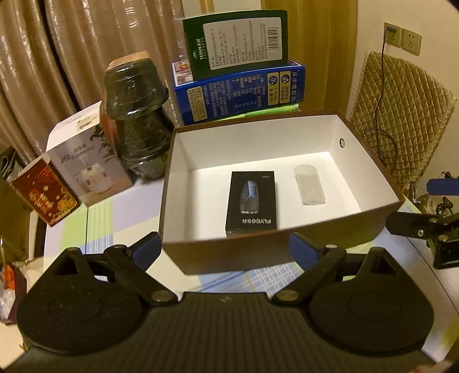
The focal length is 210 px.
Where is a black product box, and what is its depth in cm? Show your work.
Location: (251, 211)
Endpoints: (228, 203), (275, 202)
Apparent span = √((275 − 228)² + (203 − 202)²) = 47 px
True span ≈ 7.8 cm
Distance from the camera = focal length × true span / apparent span = 210 × 7.8 / 47 = 34.9 cm
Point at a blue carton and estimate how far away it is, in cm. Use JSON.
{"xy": [212, 99], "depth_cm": 39.7}
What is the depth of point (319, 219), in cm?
35.7
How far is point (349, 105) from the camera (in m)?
0.870
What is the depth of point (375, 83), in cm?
63.4
